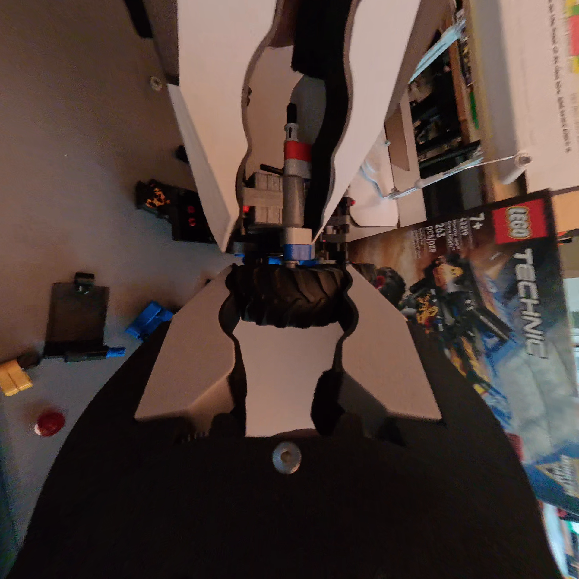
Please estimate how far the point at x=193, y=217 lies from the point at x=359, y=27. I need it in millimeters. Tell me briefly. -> Best guess: 138 millimeters.
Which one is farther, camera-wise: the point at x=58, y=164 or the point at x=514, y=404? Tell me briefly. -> I think the point at x=514, y=404.
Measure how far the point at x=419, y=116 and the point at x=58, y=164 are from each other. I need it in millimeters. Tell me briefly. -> Roughly 2361 millimeters.
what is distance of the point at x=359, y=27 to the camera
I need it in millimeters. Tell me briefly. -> 77 millimeters or so.
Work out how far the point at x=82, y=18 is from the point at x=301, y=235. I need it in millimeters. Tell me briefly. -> About 197 millimeters.
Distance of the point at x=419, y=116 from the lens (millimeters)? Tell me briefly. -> Depth: 1822 millimeters.
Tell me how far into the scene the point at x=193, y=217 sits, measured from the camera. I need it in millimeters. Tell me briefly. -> Around 175 millimeters.
